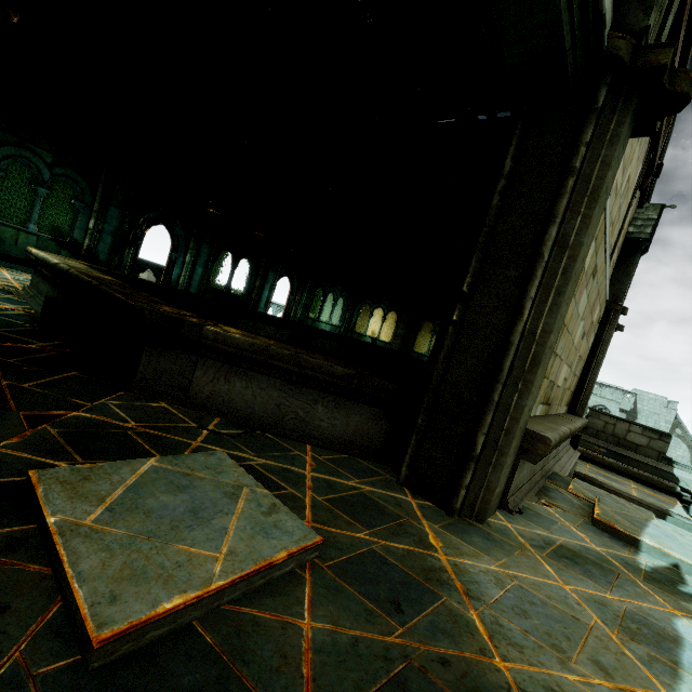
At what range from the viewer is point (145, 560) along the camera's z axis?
1.40 metres

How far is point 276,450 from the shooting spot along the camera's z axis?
123 inches

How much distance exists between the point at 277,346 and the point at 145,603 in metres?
2.57

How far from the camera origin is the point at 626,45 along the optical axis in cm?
256

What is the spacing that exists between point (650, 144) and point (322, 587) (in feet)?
40.7

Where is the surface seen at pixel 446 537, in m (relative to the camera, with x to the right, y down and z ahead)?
(0.74, 1.41, 2.55)

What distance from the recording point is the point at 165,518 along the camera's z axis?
65.8 inches

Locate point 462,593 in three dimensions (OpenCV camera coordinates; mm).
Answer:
(673, 1430, 2002)

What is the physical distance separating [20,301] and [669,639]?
895 cm

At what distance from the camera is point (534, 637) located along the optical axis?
6.00 ft

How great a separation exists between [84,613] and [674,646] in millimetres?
3205

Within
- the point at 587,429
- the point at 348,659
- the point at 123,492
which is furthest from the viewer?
the point at 587,429

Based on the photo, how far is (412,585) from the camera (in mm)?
1926

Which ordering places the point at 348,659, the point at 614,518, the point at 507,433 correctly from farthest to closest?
1. the point at 614,518
2. the point at 507,433
3. the point at 348,659

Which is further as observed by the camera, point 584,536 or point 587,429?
point 587,429

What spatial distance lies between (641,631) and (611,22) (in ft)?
14.4

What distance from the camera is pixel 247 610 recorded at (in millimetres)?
1451

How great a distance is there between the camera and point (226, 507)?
1900mm

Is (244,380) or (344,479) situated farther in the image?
(244,380)

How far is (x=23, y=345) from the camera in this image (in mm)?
3900

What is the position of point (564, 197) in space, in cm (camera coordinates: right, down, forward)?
(173, -118, 274)

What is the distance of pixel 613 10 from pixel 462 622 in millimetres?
4467
